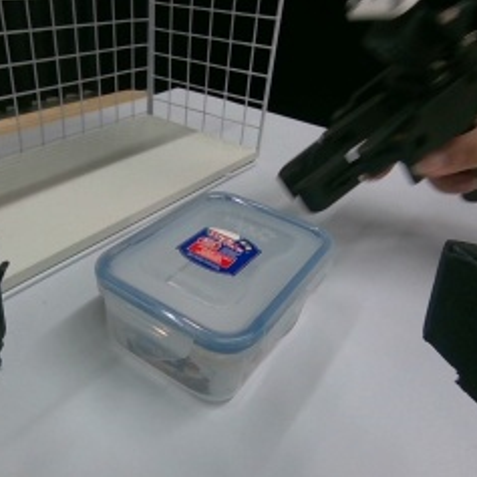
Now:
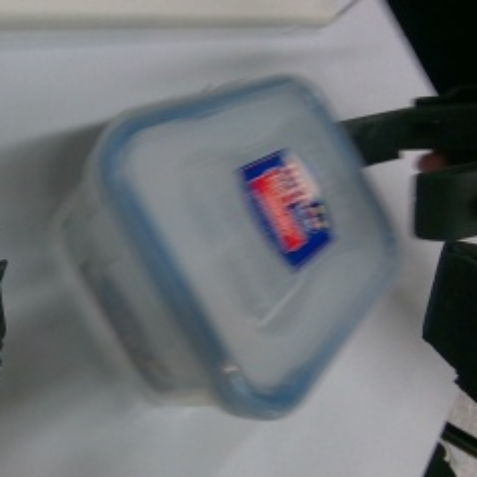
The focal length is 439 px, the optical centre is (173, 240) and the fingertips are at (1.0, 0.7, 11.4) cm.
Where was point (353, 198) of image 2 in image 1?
[276, 226]
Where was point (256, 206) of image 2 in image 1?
[193, 258]
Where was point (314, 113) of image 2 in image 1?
[224, 203]
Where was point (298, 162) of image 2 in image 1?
[216, 229]
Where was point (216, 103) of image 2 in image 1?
[157, 227]
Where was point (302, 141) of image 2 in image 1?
[219, 219]
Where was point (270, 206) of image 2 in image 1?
[203, 254]
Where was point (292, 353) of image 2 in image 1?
[253, 311]
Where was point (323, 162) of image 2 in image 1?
[238, 222]
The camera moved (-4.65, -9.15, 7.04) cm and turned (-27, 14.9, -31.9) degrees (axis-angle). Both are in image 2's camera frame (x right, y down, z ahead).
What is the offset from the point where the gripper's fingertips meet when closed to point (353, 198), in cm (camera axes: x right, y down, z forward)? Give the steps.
Same point in image 1: (276, 226)
Lens distortion: small
Corrected for the turn = (276, 226) rotated by (27, -14.9, 31.9) degrees = (220, 46)
Shift in y = 46 - 198 = -152 px
Pixels from centre = 46 - 240 = -194 px
Depth = (focal length × move down - pixels from centre × move ahead) / shift = (439 × (-9.15) - (-194) × 7.04) / (-152) = (-4016.85 - (-1365.76)) / (-152) = -2651.09 / (-152) = 17.4 cm
Right of the camera = (x - centre x) × depth / focal length = (353 - 173) × 17.4 / 439 = 7.1 cm
Down from the camera = (y - centre y) × depth / focal length = (198 - 240) × 17.4 / 439 = -1.7 cm
Offset = (right, down, depth) - fingertips = (7.1, -1.7, 17.4) - (1.0, 0.7, 11.4) = (6.1, -2.4, 6.0) cm
Between the fingers? no
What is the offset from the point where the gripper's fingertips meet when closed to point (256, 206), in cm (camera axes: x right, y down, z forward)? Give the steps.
Same point in image 1: (193, 258)
Lens distortion: small
Corrected for the turn = (193, 258) rotated by (27, -14.9, 31.9) degrees = (126, 22)
Shift in y = 22 - 206 = -184 px
Pixels from centre = 22 - 240 = -218 px
Depth = (focal length × move down - pixels from centre × move ahead) / shift = (439 × (-9.15) - (-218) × 7.04) / (-184) = (-4016.85 - (-1534.72)) / (-184) = -2482.13 / (-184) = 13.5 cm
Right of the camera = (x - centre x) × depth / focal length = (256 - 173) × 13.5 / 439 = 2.6 cm
Down from the camera = (y - centre y) × depth / focal length = (206 - 240) × 13.5 / 439 = -1.0 cm
Offset = (right, down, depth) - fingertips = (2.6, -1.0, 13.5) - (1.0, 0.7, 11.4) = (1.6, -1.7, 2.1) cm
Between the fingers? no
